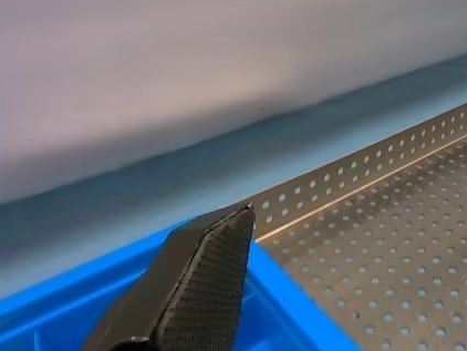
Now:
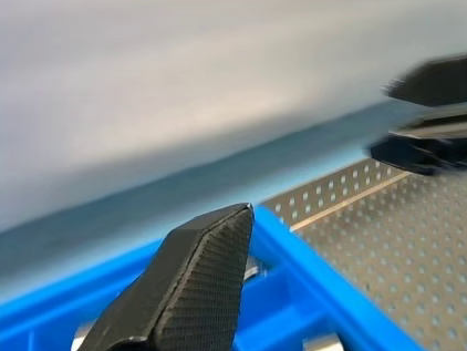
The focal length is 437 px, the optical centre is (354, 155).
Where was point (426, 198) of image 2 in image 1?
[423, 200]
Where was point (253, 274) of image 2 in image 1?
hidden
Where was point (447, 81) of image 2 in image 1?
moved
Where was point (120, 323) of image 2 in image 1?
on the gripper
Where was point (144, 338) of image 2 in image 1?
on the gripper
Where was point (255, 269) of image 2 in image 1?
hidden
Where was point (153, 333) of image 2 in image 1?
on the gripper
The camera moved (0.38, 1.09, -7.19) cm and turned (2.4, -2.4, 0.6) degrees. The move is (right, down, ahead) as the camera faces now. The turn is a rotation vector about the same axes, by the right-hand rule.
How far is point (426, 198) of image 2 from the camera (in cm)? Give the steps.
Match in image 1: (423, 200)
Lens distortion: small
Corrected for the turn = (423, 200) rotated by (-2.4, 2.4, -0.6) degrees = (443, 218)
Parallax in y = 218 - 198 = 20 px
Pixels from centre = 218 - 155 = 63 px
Depth = (focal length * move down - pixels from centre * move ahead) / parallax = (437 * 1.09 - 63 * (-7.19)) / 20 = (476.33 - (-452.97)) / 20 = 929.3 / 20 = 46.5 cm
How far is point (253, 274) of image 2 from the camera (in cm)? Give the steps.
Match in image 1: hidden, so can't triangulate
Depth: about 33.0 cm
